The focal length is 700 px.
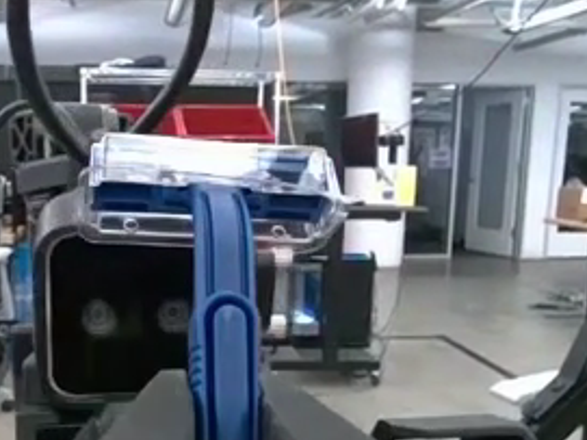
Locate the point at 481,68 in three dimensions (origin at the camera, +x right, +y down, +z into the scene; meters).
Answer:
(1.290, -1.055, 5.422)

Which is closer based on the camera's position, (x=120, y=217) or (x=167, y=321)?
(x=120, y=217)

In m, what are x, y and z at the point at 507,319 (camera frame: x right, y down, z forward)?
(1.432, 0.696, 5.099)

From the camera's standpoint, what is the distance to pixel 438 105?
5368 millimetres

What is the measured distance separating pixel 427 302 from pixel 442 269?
11.35 inches

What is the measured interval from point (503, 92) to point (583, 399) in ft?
17.217

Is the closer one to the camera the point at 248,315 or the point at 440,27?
the point at 248,315

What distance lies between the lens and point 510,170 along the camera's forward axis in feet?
17.932

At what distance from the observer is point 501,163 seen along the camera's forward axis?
17.971 feet

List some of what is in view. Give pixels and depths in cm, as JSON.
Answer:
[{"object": "blue handle", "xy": [217, 391], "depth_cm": 9.5}]

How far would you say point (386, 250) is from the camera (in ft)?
14.734

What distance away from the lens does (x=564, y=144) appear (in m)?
5.489

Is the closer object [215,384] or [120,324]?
[215,384]

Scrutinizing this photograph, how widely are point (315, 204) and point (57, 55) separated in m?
4.836

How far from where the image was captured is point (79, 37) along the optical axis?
464.0cm

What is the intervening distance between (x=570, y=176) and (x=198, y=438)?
225.38 inches

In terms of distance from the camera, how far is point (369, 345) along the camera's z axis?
3.994 m

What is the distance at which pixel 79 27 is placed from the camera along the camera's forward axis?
15.256 feet
